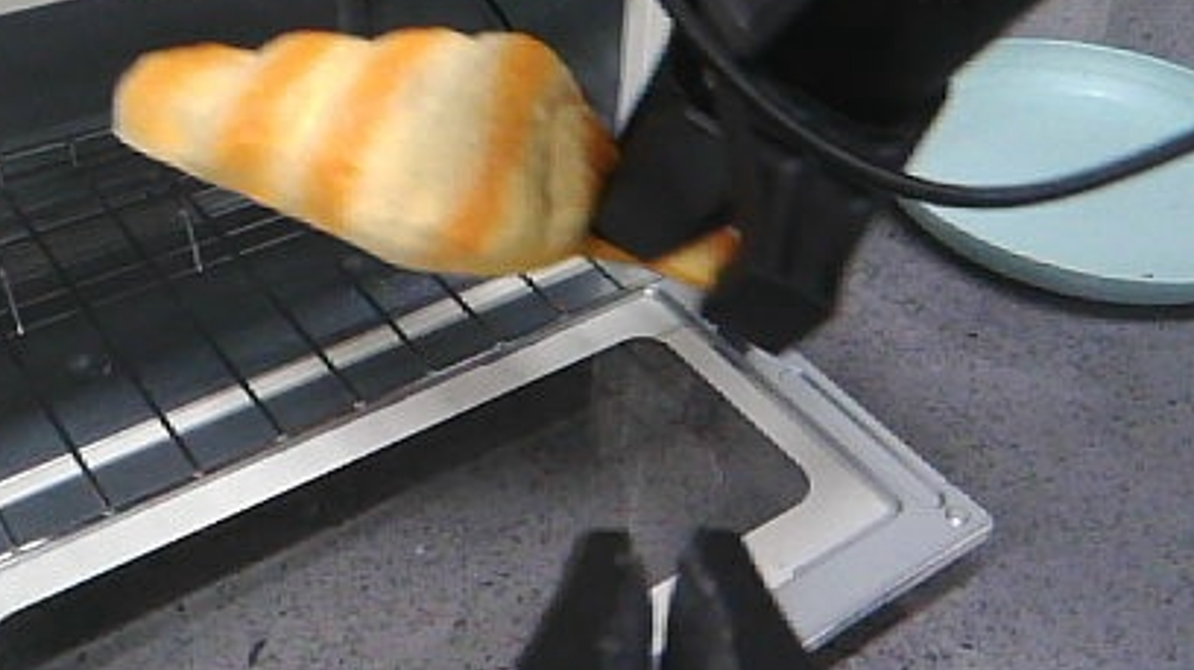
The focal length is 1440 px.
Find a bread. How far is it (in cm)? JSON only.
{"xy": [443, 150], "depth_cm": 32.9}
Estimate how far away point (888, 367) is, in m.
0.54
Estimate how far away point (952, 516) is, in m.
0.43
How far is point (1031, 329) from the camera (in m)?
0.56
